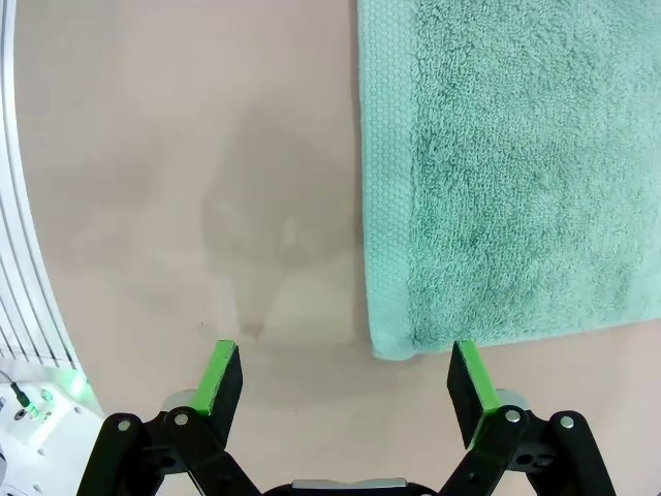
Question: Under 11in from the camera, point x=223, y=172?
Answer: Yes.

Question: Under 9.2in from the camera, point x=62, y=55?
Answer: Yes.

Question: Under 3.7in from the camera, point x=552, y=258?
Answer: No.

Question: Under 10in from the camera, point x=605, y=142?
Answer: Yes.

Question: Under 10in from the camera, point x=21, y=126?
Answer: Yes.

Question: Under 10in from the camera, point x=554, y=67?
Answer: Yes.

